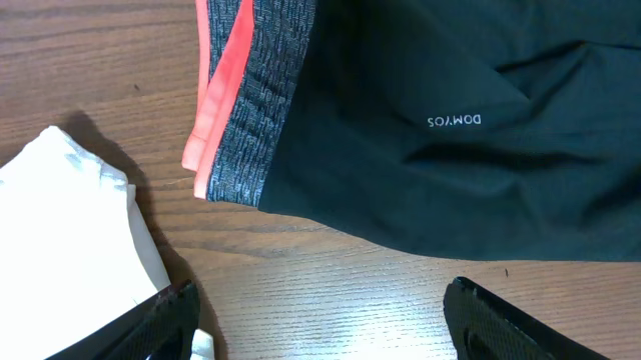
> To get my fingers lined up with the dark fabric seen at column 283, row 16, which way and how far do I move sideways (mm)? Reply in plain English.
The TCP must translate sideways to align with the dark fabric seen at column 283, row 16, by 28 millimetres left.
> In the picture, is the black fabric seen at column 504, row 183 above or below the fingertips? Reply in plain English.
In the picture, the black fabric seen at column 504, row 183 is above the fingertips.
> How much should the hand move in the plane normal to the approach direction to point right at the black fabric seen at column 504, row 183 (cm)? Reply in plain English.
To line the gripper up with the black fabric seen at column 504, row 183 in its own frame, it should move 13.0 centimetres right and 3.2 centimetres down.
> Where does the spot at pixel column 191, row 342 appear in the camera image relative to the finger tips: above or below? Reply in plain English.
The spot at pixel column 191, row 342 appears below the finger tips in the camera image.
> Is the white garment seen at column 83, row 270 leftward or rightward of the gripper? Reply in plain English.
In the photo, the white garment seen at column 83, row 270 is found to the left of the gripper.
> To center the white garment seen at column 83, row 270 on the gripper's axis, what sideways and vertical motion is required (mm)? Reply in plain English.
In the end effector's frame, pointing the fingers straight at the white garment seen at column 83, row 270 calls for a shift of 160 millimetres left and 78 millimetres down.
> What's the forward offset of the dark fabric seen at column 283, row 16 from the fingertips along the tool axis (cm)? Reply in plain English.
Projected onto the approach axis, the distance from the fingertips to the dark fabric seen at column 283, row 16 comes to 19.0 centimetres.
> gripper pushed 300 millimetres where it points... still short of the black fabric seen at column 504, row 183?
No
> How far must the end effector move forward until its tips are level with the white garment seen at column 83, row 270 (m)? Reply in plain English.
Moving straight along its axis, the tool tip reaches the level of the white garment seen at column 83, row 270 after 0.096 metres.
